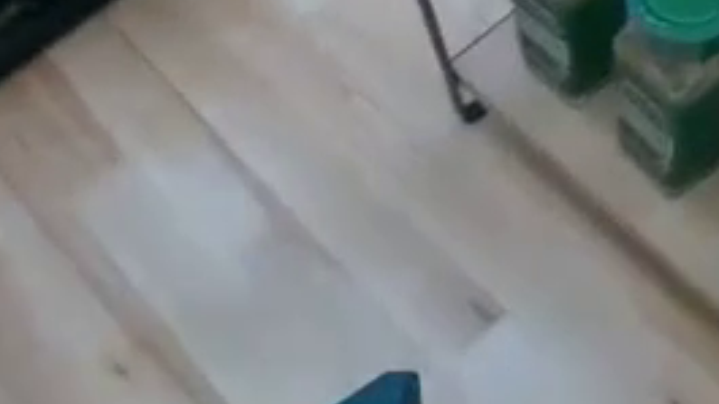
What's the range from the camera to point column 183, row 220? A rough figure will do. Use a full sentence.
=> Point column 183, row 220 lies at roughly 51 cm from the camera.
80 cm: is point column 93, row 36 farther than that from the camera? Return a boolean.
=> false
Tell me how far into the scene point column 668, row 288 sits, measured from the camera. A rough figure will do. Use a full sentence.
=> The z-distance from the camera to point column 668, row 288 is 41 cm.
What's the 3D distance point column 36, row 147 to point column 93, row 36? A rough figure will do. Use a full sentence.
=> Taking depth into account, point column 36, row 147 and point column 93, row 36 are 8 cm apart.
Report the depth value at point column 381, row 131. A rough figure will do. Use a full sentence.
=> Along the camera's viewing axis, point column 381, row 131 is 50 cm out.
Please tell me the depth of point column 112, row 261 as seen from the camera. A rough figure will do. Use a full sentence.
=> The image puts point column 112, row 261 at a depth of 51 cm.
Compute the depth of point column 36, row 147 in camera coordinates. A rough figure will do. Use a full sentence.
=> In camera coordinates, point column 36, row 147 has a depth of 57 cm.
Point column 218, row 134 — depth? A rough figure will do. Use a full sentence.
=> The camera is separated from point column 218, row 134 by 54 cm.
